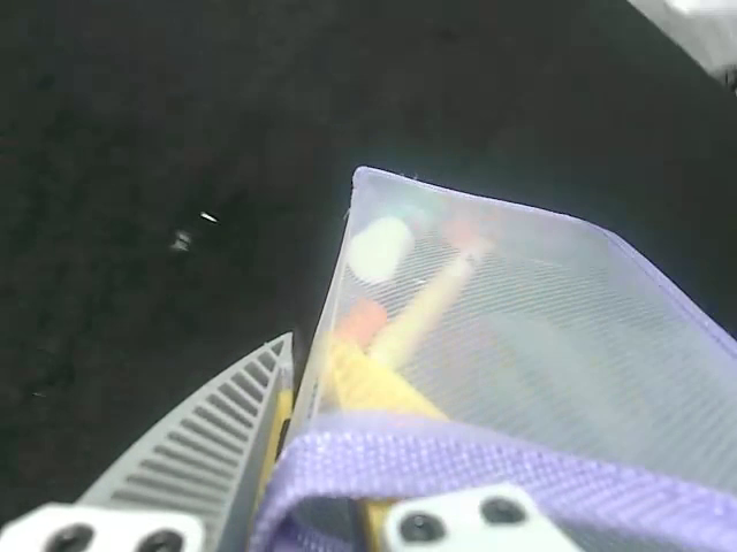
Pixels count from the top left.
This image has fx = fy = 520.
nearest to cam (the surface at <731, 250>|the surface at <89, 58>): The surface at <89, 58>.
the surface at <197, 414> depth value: 99 mm.
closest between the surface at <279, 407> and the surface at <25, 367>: The surface at <279, 407>.
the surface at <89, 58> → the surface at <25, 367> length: 157 mm.
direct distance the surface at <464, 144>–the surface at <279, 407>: 217 mm.
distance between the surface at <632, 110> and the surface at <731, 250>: 102 mm.
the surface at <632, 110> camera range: 309 mm.
